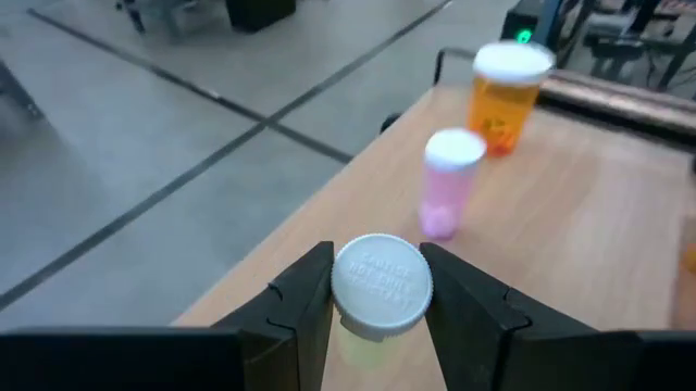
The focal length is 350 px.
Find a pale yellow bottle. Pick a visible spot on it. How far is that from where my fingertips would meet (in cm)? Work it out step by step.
Where the fingertips would meet: at (383, 260), depth ~ 11.0 cm
Pale yellow bottle: at (380, 292), depth ~ 8.9 cm
Forward = object depth - fingertip depth = 8.9 - 11.0 = -2.1 cm
Right of the fingertips ~ -0.3 cm
Down from the fingertips ~ 0.5 cm
Total distance = sqrt(forward**2 + right**2 + down**2) = sqrt((-2.1)**2 + (-0.3)**2 + 0.5**2) = 2.2 cm
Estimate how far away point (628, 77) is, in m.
2.066
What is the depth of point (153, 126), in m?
1.965
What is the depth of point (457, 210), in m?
0.190
